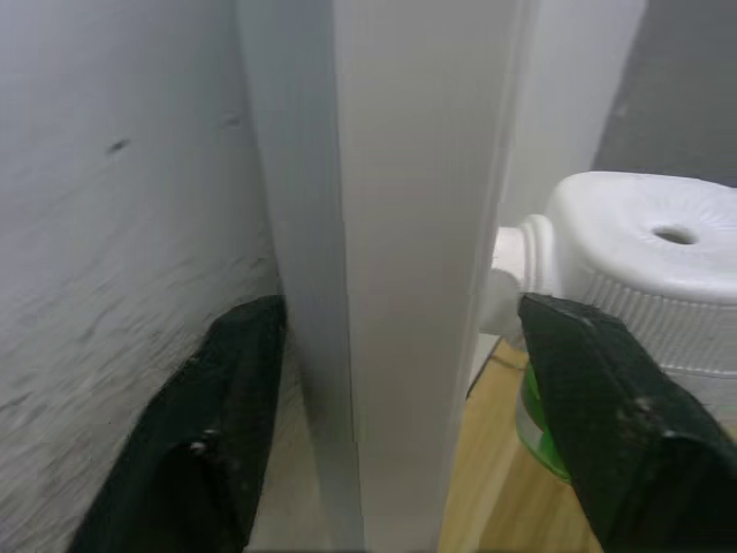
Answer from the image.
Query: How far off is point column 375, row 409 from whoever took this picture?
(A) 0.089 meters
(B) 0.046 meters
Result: (A) 0.089 meters
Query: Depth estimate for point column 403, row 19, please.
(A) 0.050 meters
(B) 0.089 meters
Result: (A) 0.050 meters
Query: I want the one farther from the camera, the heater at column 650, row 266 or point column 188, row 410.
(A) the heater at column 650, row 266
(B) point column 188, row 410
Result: (A) the heater at column 650, row 266
